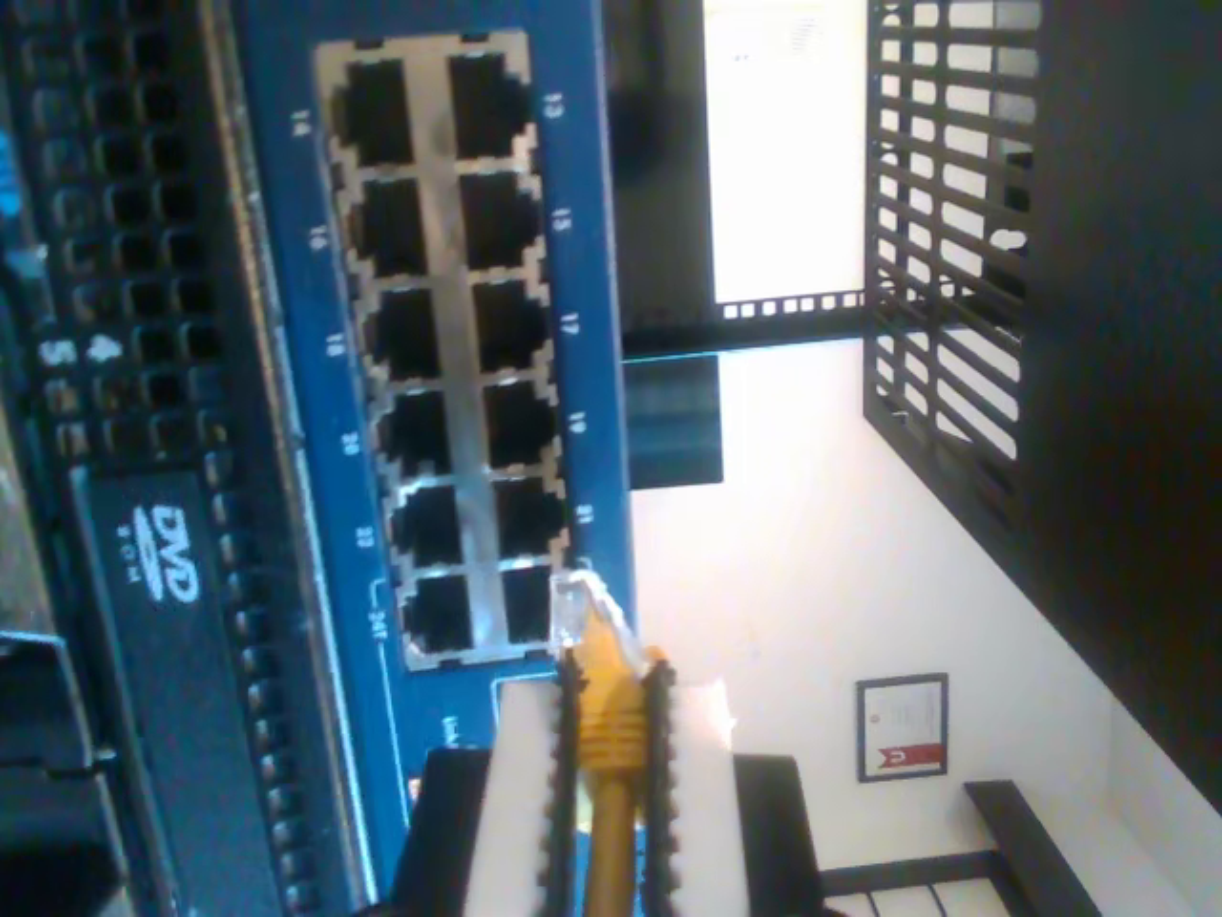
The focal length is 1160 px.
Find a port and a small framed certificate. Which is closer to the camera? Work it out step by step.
Port: at (510, 319), depth ~ 15.8 cm
Small framed certificate: at (902, 711), depth ~ 382.4 cm
Compare the depths: 15.8 < 382.4
Answer: port
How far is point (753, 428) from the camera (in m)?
3.061
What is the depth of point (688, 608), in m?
3.223
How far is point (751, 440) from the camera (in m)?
3.072
